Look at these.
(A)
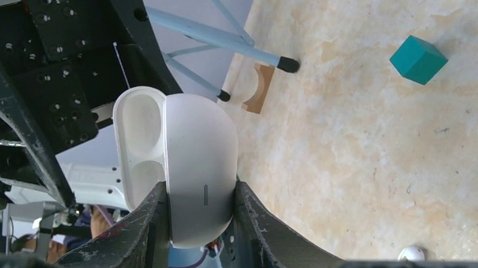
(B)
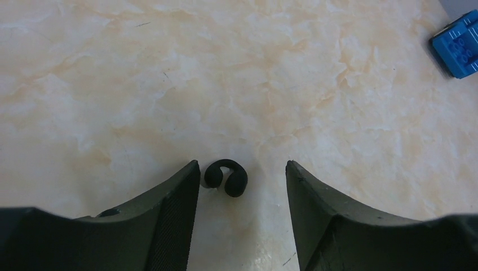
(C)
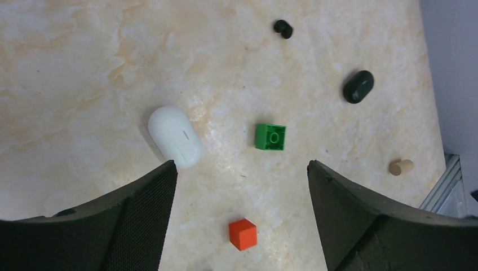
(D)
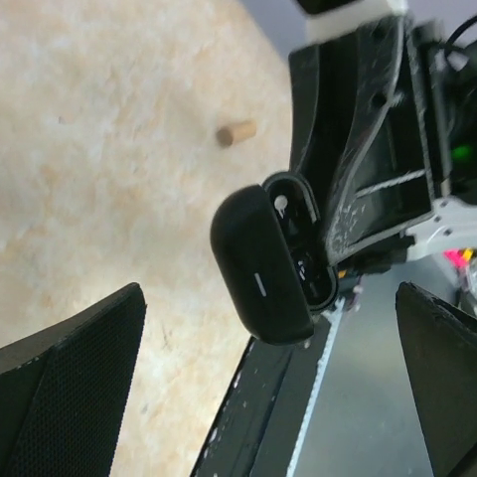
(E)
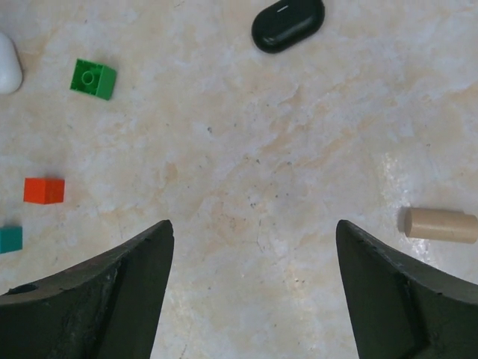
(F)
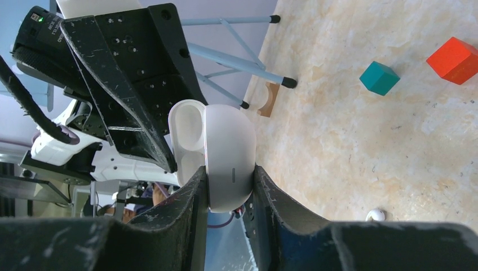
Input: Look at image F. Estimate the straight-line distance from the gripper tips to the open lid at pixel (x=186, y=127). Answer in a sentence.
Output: The open lid at pixel (x=186, y=127) lies roughly 3.9 centimeters from the fingertips.
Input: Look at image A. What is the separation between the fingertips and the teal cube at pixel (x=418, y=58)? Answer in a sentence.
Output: From the fingertips, the distance to the teal cube at pixel (x=418, y=58) comes to 21.2 centimeters.
